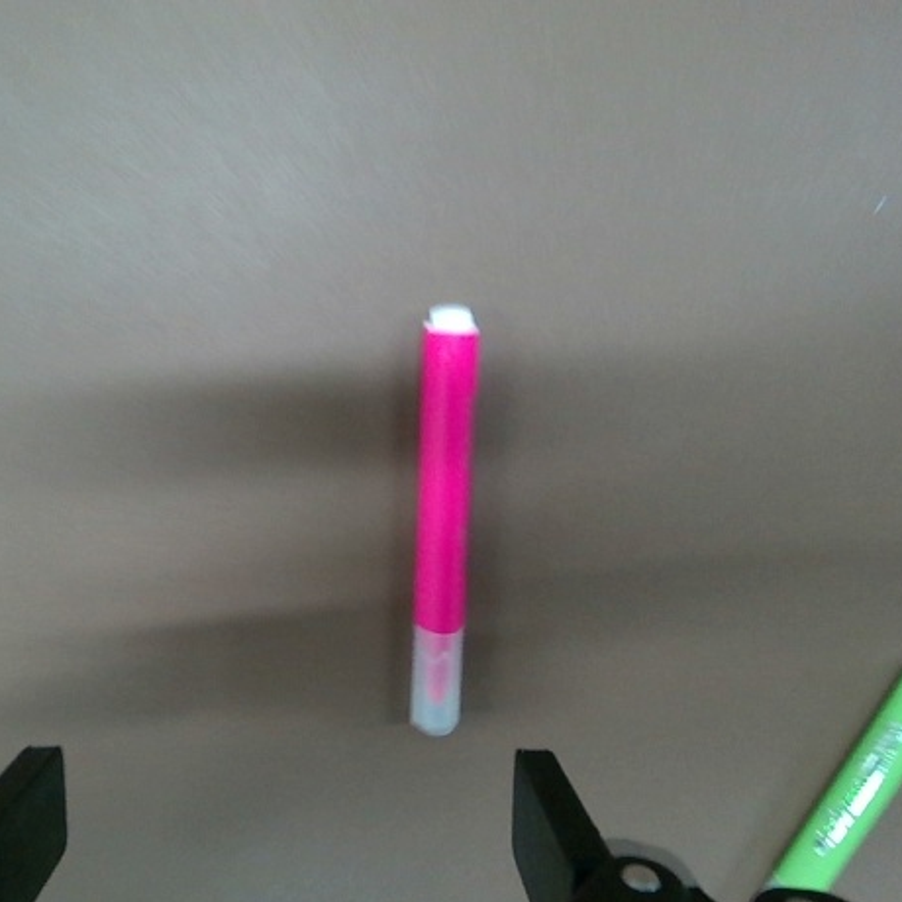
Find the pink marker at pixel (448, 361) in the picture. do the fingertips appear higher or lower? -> Lower
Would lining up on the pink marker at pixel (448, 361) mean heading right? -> Yep
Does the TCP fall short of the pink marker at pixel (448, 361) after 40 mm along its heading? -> Yep
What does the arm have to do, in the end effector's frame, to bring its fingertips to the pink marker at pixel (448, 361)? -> 41 mm to the right, 90 mm up and 57 mm forward
